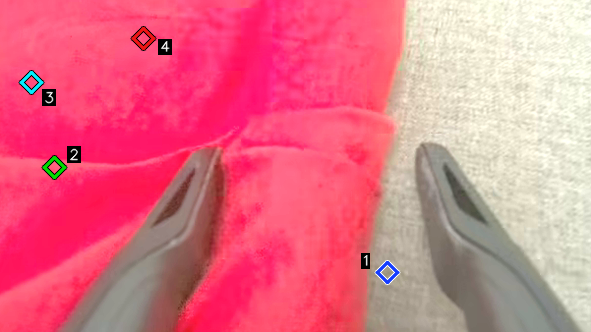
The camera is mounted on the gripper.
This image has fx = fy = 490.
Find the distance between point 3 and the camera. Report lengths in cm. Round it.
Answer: 11
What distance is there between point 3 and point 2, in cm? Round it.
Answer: 2
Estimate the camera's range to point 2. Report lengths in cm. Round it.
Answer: 10
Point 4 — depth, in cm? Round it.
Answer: 11
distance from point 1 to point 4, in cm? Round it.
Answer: 7
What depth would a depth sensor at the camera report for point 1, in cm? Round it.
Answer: 10
